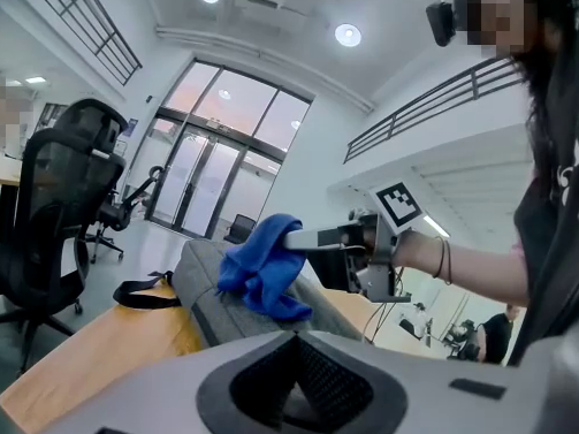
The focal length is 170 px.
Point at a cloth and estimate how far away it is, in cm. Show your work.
Location: (263, 266)
Edge pixels: (256, 225), (266, 316)
Apparent size = sqrt((266 - 256)^2 + (316 - 225)^2) = 92 px
Physical size ≈ 11.8 cm
Depth = focal length * physical size / apparent size = 170 * 11.8 / 92 = 21.8 cm
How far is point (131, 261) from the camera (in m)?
1.616
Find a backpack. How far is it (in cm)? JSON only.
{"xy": [206, 288], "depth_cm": 23.9}
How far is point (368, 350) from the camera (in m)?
0.076
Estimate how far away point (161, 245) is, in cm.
255.8
